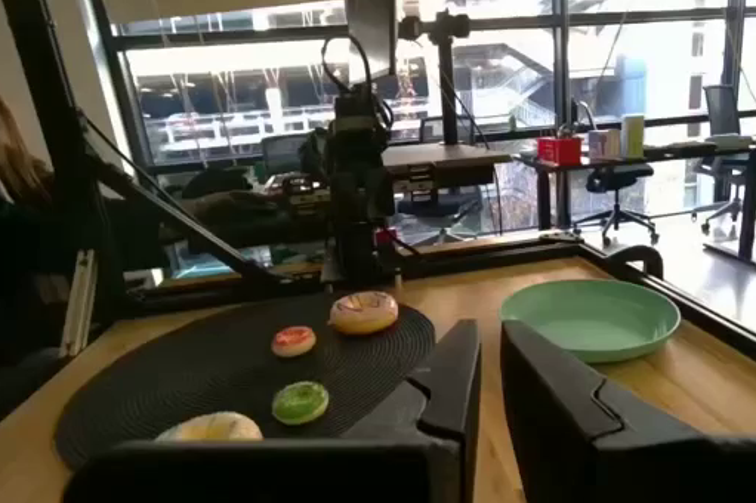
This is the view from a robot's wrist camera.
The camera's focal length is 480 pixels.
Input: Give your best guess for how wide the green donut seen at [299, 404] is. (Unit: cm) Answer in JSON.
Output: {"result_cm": 4.8}
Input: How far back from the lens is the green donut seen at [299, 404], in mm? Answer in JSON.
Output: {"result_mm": 418}
